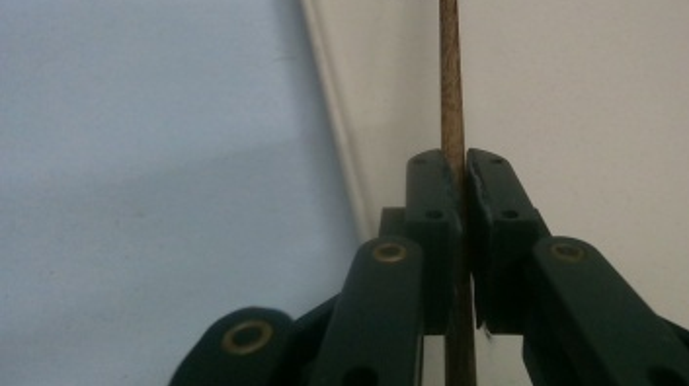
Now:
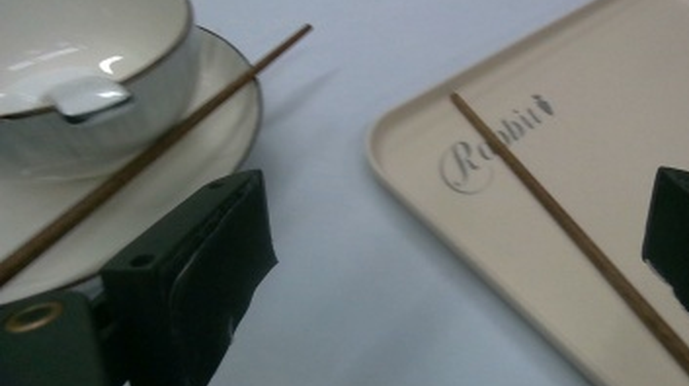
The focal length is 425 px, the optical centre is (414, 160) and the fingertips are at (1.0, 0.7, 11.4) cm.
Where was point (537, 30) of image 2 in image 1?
out of view
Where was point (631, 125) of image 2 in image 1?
[639, 45]
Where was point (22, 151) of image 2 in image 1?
out of view
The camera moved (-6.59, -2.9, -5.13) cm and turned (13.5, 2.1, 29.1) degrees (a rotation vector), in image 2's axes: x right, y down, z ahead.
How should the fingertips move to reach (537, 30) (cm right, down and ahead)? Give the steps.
Same point in image 1: out of view, so can't triangulate
Estimated depth ~ 31.0 cm
Right of the camera = (x - centre x) * depth / focal length = (537 - 414) * 31.0 / 425 = 9.0 cm
Down from the camera = (y - centre y) * depth / focal length = (30 - 160) * 31.0 / 425 = -9.5 cm
From the fingertips = (right, down, depth) - fingertips = (9.0, -9.5, 31.0) - (1.0, 0.7, 11.4) = (8.0, -10.2, 19.6) cm
Would the fingertips close on that exact spot? no
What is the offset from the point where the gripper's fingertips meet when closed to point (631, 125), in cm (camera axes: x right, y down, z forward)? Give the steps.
Same point in image 1: (639, 45)
Lens distortion: small
Without the rotation = (639, 45) rotated by (-13.5, -2.1, -29.1) degrees = (554, 62)
Disparity in x = 554 - 631 = -77 px
Pixels from centre = 554 - 414 = 140 px
Depth = (focal length * move right - pixels from centre * move ahead) / disparity = (425 * (-6.59) - 140 * (-5.13)) / (-77) = (-2800.75 - (-718.2)) / (-77) = -2082.55 / (-77) = 27.0 cm
Right of the camera = (x - centre x) * depth / focal length = (631 - 414) * 27.0 / 425 = 13.8 cm
Down from the camera = (y - centre y) * depth / focal length = (125 - 160) * 27.0 / 425 = -2.2 cm
From the fingertips = (right, down, depth) - fingertips = (13.8, -2.2, 27.0) - (1.0, 0.7, 11.4) = (12.8, -2.9, 15.6) cm
Would the fingertips close on that exact spot? no
